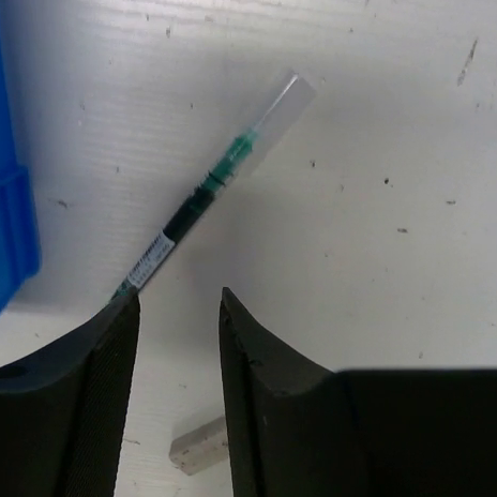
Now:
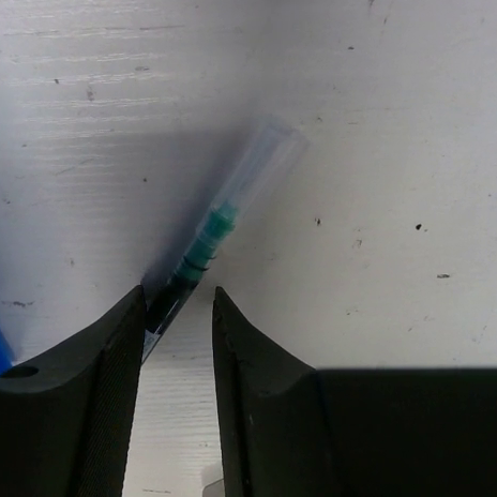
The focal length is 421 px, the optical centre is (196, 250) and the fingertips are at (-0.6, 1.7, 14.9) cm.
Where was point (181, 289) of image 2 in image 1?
[202, 200]
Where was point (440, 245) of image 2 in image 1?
[402, 201]
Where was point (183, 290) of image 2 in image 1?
[204, 200]
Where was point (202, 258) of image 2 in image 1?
[225, 173]
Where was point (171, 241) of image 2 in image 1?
[202, 159]
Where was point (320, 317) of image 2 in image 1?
[304, 257]
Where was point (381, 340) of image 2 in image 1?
[350, 288]
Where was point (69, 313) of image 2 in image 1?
[101, 218]
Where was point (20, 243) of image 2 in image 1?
[81, 146]
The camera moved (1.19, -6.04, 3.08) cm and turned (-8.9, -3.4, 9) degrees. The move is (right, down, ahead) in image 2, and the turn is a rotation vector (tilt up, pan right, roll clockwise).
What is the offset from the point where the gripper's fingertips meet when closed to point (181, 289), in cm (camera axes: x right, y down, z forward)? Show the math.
Same point in image 1: (202, 200)
Lens distortion: small
With the camera's turn undone = (202, 200) rotated by (8.9, 3.4, -9) degrees = (214, 130)
Disparity in y = 130 - 289 = -159 px
Pixels from centre = 130 - 250 = -120 px
Depth = (focal length * move down - pixels from centre * move ahead) / disparity = (421 * (-6.04) - (-120) * 3.08) / (-159) = (-2542.84 - (-369.6)) / (-159) = -2173.24 / (-159) = 13.7 cm
Right of the camera = (x - centre x) * depth / focal length = (181 - 196) * 13.7 / 421 = -0.5 cm
Down from the camera = (y - centre y) * depth / focal length = (289 - 250) * 13.7 / 421 = 1.3 cm
From the fingertips = (right, down, depth) - fingertips = (-0.5, 1.3, 13.7) - (-0.6, 1.7, 14.9) = (0.1, -0.4, -1.2) cm
Between the fingers? maybe
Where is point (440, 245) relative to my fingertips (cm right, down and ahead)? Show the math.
Same point in image 1: (402, 201)
Lens distortion: small
With the camera's turn undone = (402, 201) rotated by (8.9, 3.4, -9) degrees = (426, 94)
Disparity in y = 94 - 245 = -151 px
Pixels from centre = 94 - 250 = -156 px
Depth = (focal length * move down - pixels from centre * move ahead) / disparity = (421 * (-6.04) - (-156) * 3.08) / (-151) = (-2542.84 - (-480.48)) / (-151) = -2062.36 / (-151) = 13.7 cm
Right of the camera = (x - centre x) * depth / focal length = (440 - 196) * 13.7 / 421 = 7.9 cm
Down from the camera = (y - centre y) * depth / focal length = (245 - 250) * 13.7 / 421 = -0.2 cm
From the fingertips = (right, down, depth) - fingertips = (7.9, -0.2, 13.7) - (-0.6, 1.7, 14.9) = (8.5, -1.9, -1.2) cm
Between the fingers? no
